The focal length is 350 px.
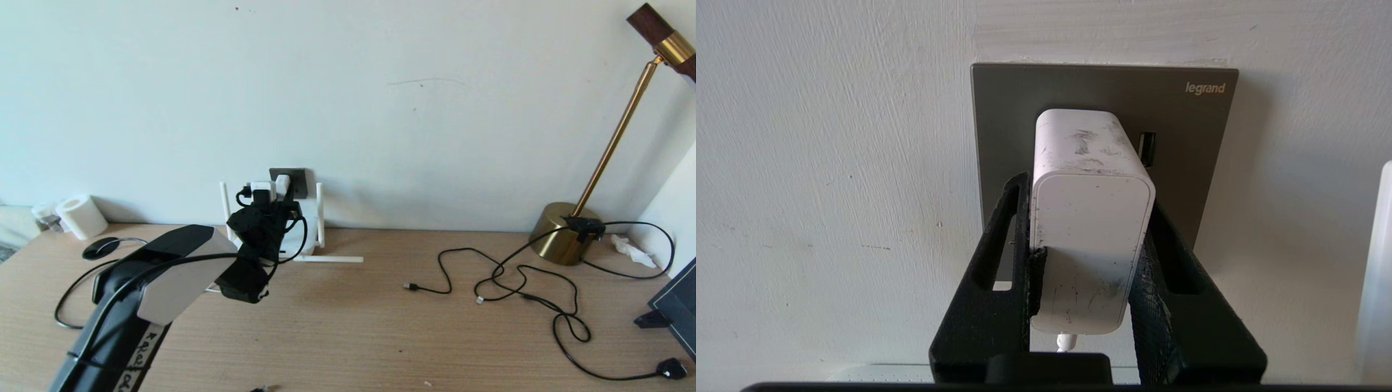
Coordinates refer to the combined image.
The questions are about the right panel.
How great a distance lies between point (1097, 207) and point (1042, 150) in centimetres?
2.3

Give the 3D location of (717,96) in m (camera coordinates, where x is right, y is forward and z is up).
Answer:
(-0.126, 0.137, 0.041)

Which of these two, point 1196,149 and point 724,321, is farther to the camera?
point 724,321

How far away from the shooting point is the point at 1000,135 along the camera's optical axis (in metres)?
0.133

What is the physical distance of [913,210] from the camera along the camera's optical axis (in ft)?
0.525

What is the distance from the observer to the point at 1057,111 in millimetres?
125

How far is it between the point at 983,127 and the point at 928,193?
44mm

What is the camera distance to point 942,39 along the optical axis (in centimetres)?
13.0

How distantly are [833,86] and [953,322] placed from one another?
114 mm

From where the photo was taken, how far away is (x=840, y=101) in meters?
0.138

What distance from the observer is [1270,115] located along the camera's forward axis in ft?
0.469

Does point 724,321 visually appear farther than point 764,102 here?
Yes

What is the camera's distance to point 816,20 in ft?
0.415

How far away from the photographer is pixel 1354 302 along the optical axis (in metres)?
0.194

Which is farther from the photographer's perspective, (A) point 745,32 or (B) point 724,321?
(B) point 724,321

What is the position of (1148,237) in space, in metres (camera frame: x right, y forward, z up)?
(0.029, 0.096, -0.010)

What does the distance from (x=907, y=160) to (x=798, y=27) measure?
2.36 inches
